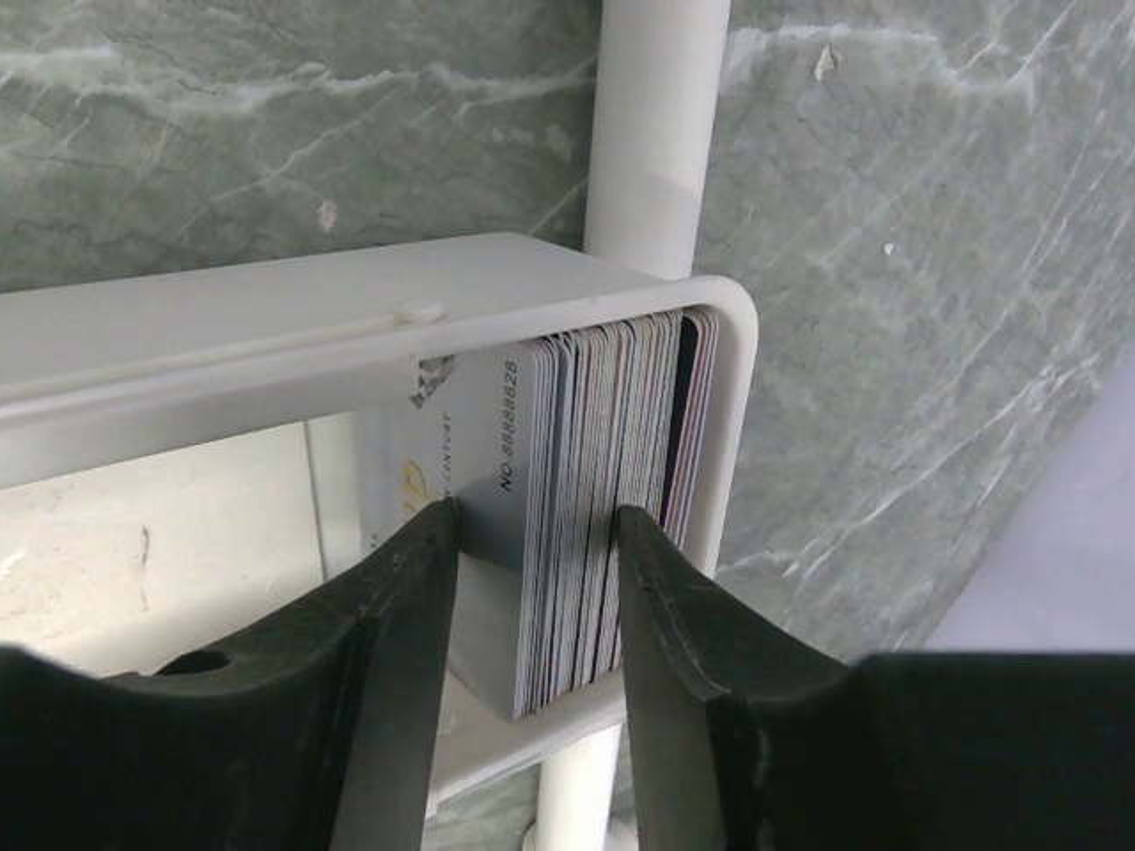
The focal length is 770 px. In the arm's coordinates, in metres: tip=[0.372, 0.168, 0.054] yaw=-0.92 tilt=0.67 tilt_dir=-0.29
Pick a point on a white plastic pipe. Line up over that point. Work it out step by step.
White plastic pipe: pixel (635, 110)
Going straight down, the gripper lands at: (534, 518)
Error right in the picture ≈ 0.043 m
Error up in the picture ≈ 0.068 m
Picture right, in the arm's axes = (cos(yaw), sin(yaw)) = (cos(-0.92), sin(-0.92)) = (0.606, -0.796)
Picture up, in the arm's axes = (-sin(yaw), cos(yaw)) = (0.796, 0.606)
Move = error right · picture right + error up · picture up = 0.043 · (0.606, -0.796) + 0.068 · (0.796, 0.606) = (0.080, 0.007) m
Goal = tip + move = (0.372, 0.168) + (0.080, 0.007) = (0.452, 0.175) m
Distance to move = √(0.080² + 0.007²) = 0.080 m
Lined up before the move (within 0.02 m)? 0.080 ≥ 0.02, so no
